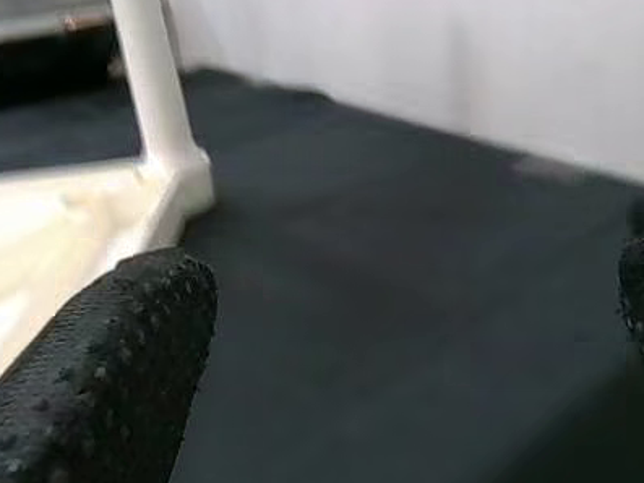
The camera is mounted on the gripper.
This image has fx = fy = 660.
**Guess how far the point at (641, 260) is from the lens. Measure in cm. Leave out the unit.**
9.2

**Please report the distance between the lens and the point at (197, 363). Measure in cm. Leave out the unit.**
9.3

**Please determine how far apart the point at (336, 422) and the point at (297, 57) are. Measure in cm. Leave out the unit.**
67.2

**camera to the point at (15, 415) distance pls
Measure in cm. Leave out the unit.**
6.3

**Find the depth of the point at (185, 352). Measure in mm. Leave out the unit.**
88

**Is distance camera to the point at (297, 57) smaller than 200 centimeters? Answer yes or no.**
yes

